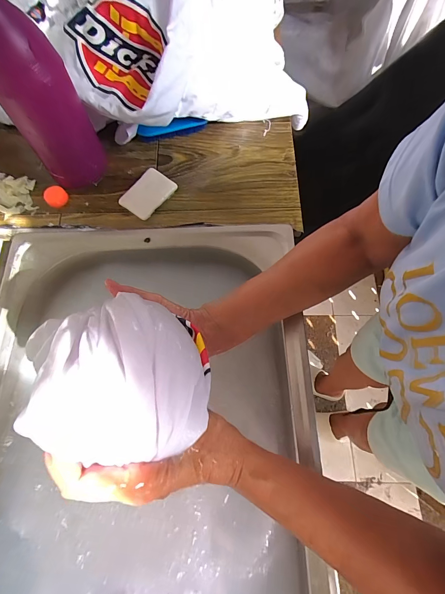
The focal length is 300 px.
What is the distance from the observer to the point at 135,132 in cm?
45.8

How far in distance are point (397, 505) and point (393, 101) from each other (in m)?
1.23

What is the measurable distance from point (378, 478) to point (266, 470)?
1.08m

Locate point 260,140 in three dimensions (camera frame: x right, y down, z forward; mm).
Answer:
(63, -260, 500)

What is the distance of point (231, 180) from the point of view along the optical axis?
0.47 metres

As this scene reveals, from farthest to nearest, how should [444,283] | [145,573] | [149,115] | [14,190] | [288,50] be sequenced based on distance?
1. [288,50]
2. [14,190]
3. [149,115]
4. [145,573]
5. [444,283]

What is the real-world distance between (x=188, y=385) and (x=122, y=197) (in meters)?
0.34

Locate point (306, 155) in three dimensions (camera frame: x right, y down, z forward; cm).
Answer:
(21.6, -36.3, 77.3)

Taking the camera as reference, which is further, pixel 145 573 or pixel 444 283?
pixel 145 573

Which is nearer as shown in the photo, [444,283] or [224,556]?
[444,283]

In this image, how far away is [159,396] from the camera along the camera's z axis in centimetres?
19.3

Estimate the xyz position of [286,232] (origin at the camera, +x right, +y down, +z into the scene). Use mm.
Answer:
(91, -93, 430)

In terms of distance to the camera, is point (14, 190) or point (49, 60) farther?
point (14, 190)

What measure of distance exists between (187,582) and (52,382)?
291mm

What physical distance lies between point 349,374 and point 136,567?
0.74m

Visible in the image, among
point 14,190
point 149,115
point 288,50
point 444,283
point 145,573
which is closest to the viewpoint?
point 444,283

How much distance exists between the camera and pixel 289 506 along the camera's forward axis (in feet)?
0.72

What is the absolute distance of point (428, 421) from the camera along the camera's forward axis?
0.23 m

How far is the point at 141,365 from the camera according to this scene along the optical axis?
0.20m

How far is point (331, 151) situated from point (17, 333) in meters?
0.77

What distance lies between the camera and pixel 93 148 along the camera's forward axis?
438mm

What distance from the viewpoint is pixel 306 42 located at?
876mm

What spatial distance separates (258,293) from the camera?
334 millimetres
